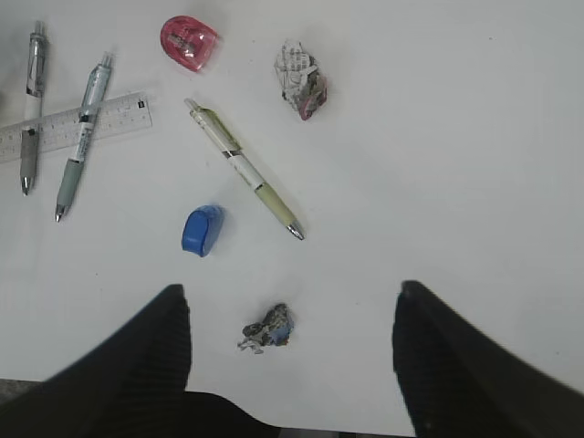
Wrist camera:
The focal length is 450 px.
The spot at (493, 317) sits 13.5 inches from the camera.
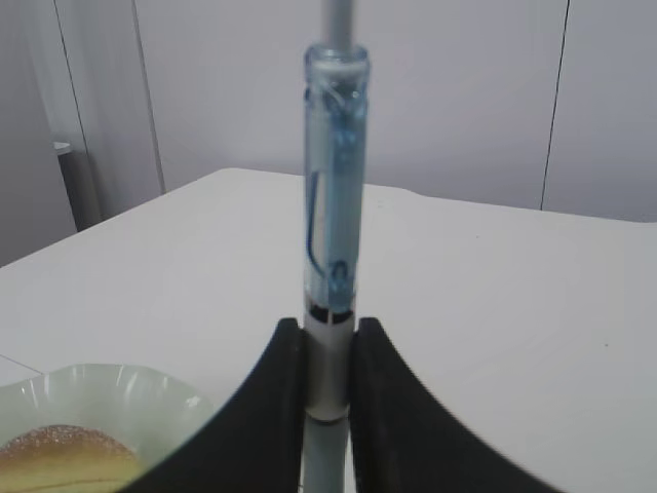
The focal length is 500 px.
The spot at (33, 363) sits 19.8 inches from the camera.
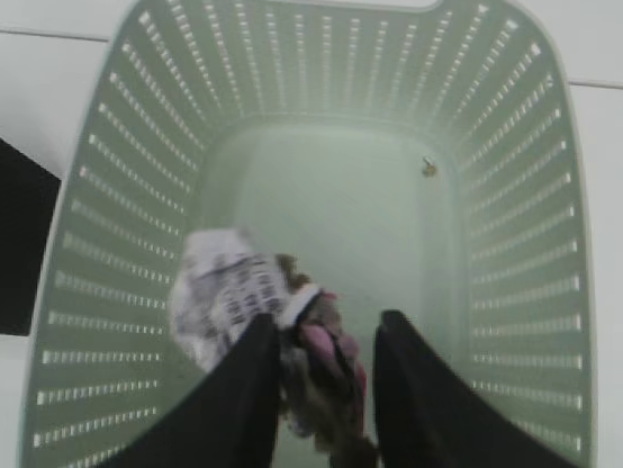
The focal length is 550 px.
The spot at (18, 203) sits 9.0 inches from the camera.
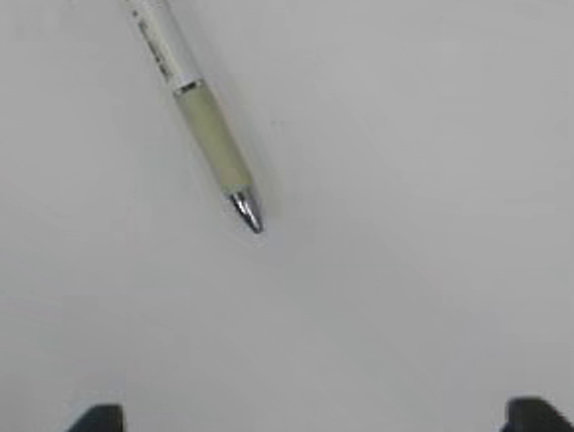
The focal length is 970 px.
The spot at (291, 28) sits 13.4 inches from the camera.
